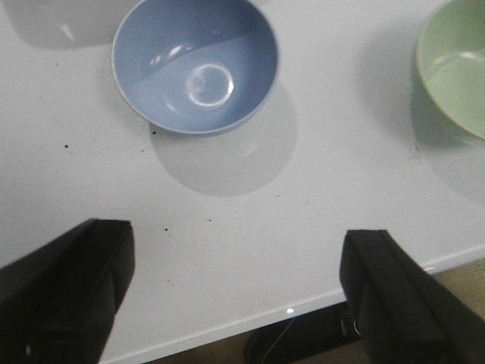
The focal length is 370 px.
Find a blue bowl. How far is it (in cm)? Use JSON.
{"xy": [195, 61], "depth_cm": 35.0}
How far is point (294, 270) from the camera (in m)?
0.31
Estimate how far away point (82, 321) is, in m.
0.07
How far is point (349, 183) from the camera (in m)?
0.33
